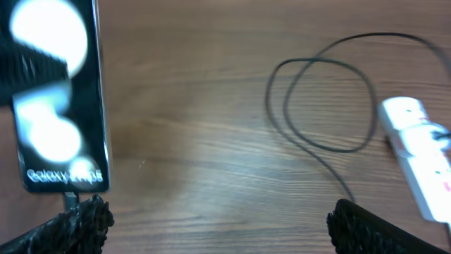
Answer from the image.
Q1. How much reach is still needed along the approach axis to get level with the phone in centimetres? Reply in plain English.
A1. It's 8.5 centimetres.

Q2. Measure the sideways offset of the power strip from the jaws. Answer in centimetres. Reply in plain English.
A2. Estimate: 29.6 centimetres right.

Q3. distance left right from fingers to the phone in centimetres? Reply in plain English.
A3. For the phone: 12.2 centimetres left.

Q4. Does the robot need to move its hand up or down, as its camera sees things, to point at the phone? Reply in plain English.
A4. The answer is up.

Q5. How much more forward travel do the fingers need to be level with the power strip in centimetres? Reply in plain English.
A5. The power strip: 25.5 centimetres.

